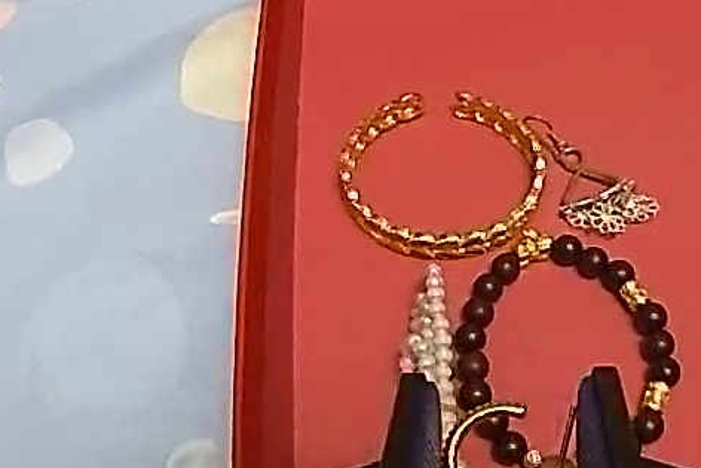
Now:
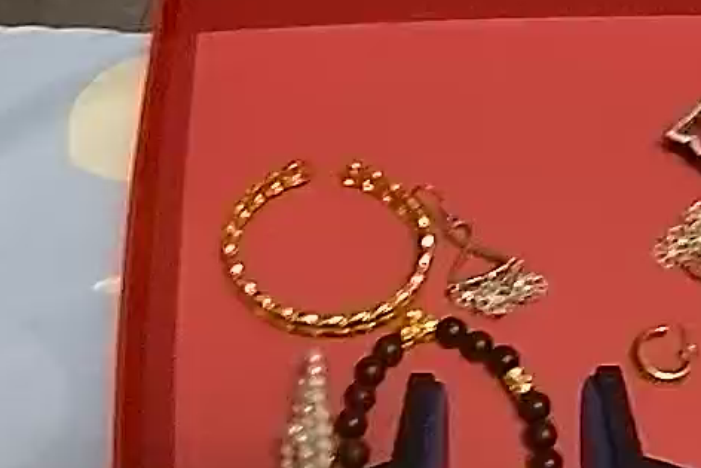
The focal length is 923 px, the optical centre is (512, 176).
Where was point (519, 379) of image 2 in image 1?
[634, 292]
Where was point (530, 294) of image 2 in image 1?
[642, 214]
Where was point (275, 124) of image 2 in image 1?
[385, 63]
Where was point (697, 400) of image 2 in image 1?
out of view
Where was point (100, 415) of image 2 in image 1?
[217, 340]
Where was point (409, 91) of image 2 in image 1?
[515, 29]
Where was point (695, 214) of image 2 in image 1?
out of view
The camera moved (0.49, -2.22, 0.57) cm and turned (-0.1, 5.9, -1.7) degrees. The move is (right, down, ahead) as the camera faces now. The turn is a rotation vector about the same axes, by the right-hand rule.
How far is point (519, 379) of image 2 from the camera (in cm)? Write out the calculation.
In image 1: (634, 292)
Lens distortion: small
With the camera's turn undone = (634, 292) rotated by (0.1, -5.9, 1.7) degrees = (535, 292)
Shift in y = 292 - 379 = -87 px
Pixels from centre = 292 - 176 = 116 px
Depth = (focal length * move down - pixels from centre * move ahead) / shift = (923 * (-2.22) - 116 * 0.57) / (-87) = (-2049.06 - 66.12) / (-87) = -2115.18 / (-87) = 24.3 cm
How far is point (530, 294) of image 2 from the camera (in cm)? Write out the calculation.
In image 1: (642, 214)
Lens distortion: small
With the camera's turn undone = (642, 214) rotated by (0.1, -5.9, 1.7) degrees = (545, 214)
Shift in y = 214 - 294 = -80 px
Pixels from centre = 214 - 176 = 38 px
Depth = (focal length * move down - pixels from centre * move ahead) / shift = (923 * (-2.22) - 38 * 0.57) / (-80) = (-2049.06 - 21.66) / (-80) = -2070.72 / (-80) = 25.9 cm
